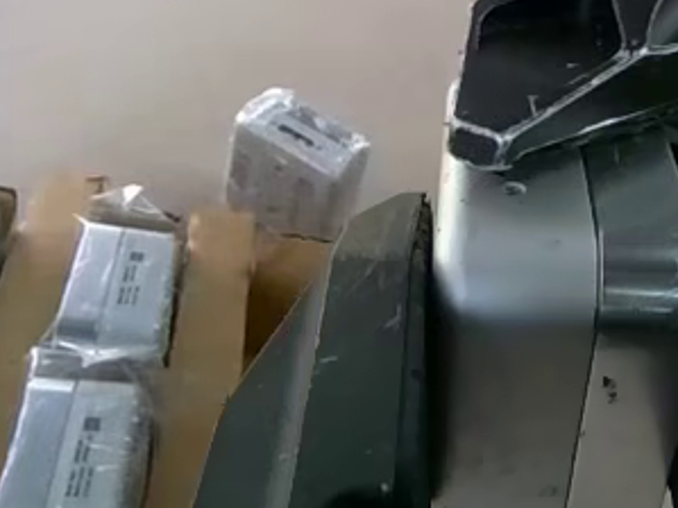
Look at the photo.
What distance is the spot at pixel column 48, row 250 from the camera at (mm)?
241 millimetres
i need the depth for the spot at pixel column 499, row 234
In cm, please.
7.6 centimetres
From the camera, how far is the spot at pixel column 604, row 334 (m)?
0.072 metres
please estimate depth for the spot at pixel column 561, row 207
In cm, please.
7.9 centimetres
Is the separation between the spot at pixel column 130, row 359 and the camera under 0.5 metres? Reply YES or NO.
YES
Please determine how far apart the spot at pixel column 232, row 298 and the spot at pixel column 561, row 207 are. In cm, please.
16.9 centimetres
